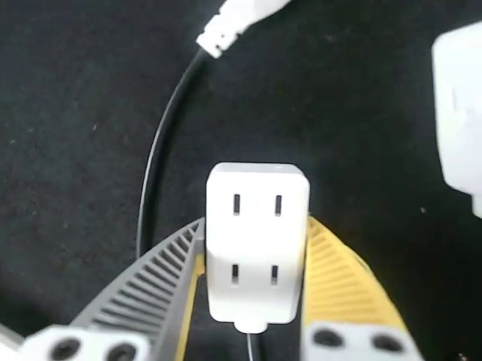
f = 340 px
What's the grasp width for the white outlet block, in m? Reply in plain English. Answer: The white outlet block is roughly 0.032 m across.
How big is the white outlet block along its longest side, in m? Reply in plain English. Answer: The overall length of the white outlet block works out to 0.057 m.
